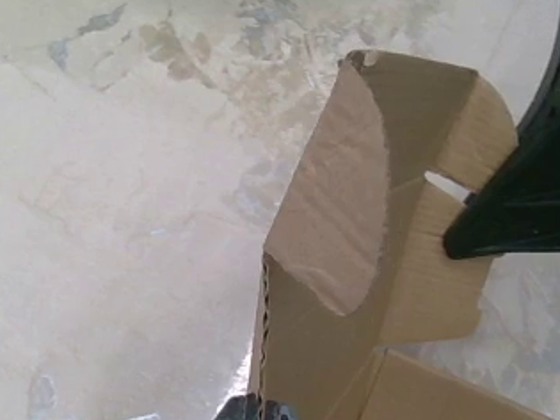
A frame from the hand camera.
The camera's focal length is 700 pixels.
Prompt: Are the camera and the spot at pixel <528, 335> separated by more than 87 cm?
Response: No

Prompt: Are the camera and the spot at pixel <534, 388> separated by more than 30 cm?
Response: Yes

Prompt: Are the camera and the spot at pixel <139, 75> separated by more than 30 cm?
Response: Yes

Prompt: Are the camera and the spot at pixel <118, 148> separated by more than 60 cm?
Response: No

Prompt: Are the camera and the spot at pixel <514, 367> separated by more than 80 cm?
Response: No

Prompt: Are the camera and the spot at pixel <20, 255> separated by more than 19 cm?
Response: Yes

